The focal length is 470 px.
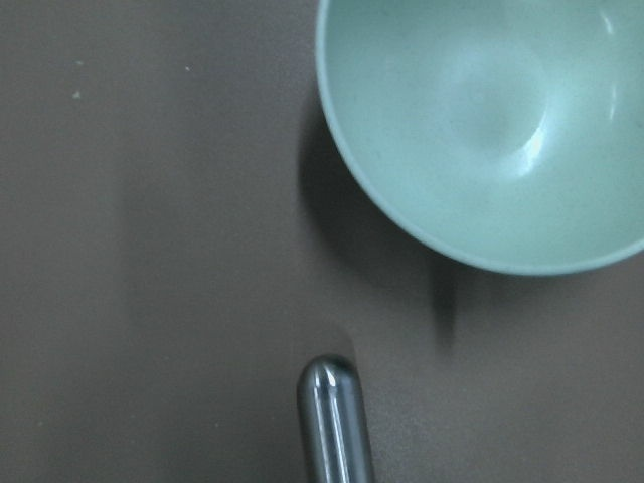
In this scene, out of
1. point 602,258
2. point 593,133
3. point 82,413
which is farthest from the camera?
point 82,413

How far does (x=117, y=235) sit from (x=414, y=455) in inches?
6.21

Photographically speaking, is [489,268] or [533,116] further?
[533,116]

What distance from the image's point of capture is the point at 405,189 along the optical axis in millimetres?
168

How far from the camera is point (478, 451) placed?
0.661ft

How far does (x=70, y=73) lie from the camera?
191 mm

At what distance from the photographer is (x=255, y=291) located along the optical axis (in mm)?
197

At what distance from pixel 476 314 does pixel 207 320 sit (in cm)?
11.4

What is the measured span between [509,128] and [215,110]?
120 millimetres

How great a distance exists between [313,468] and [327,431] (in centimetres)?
1.9

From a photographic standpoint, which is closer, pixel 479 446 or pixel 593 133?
pixel 593 133

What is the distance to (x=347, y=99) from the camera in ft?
0.51

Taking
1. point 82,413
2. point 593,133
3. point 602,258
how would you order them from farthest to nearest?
point 82,413, point 593,133, point 602,258

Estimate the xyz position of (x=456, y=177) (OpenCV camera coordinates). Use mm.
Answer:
(53, -25, 185)

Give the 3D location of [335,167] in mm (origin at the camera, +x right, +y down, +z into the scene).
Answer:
(5, -30, 194)

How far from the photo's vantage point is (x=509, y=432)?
20.1 centimetres

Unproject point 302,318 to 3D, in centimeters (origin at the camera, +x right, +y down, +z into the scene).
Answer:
(-0.9, 3.3, 19.8)

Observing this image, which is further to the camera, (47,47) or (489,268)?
(47,47)

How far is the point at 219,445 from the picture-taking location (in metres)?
0.20

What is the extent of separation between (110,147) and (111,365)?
0.09 m

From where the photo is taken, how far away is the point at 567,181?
0.578 ft

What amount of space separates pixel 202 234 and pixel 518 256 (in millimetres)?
122

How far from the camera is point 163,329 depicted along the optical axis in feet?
0.65
